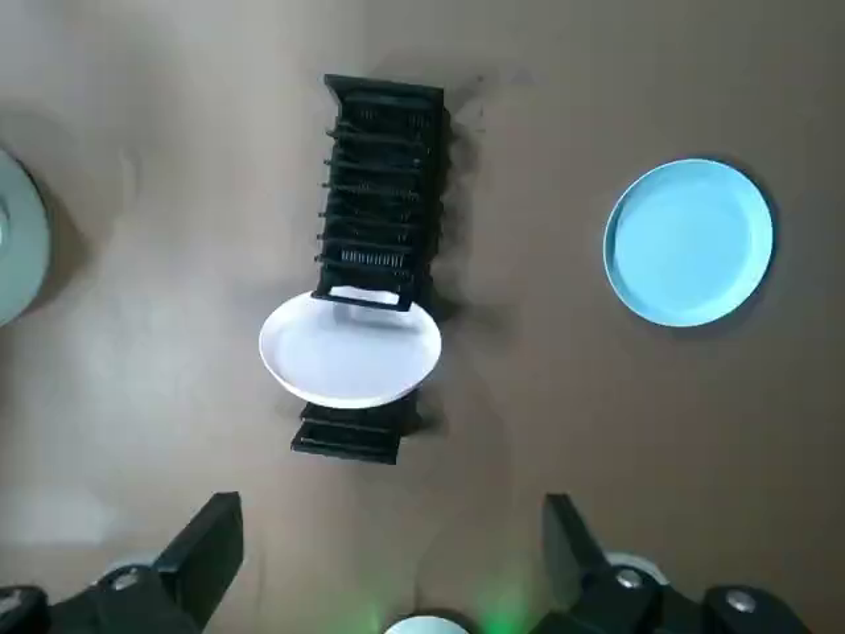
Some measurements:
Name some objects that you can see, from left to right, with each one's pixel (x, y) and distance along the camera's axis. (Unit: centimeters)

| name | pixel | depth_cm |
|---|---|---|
| white plate | [24, 226] | 57.2 |
| white plate | [322, 352] | 54.0 |
| black dish rack | [387, 164] | 55.6 |
| light blue plate | [687, 243] | 58.2 |

